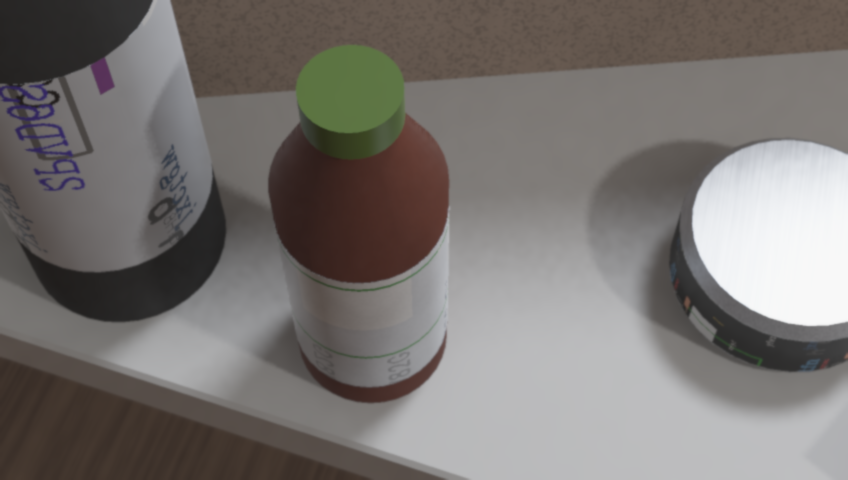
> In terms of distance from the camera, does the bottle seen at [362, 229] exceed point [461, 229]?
no
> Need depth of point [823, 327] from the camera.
477 mm
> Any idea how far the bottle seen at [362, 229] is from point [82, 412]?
841 mm
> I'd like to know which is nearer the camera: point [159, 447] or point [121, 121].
point [121, 121]
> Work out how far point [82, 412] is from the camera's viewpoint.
1182 mm
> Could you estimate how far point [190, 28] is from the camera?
531 mm
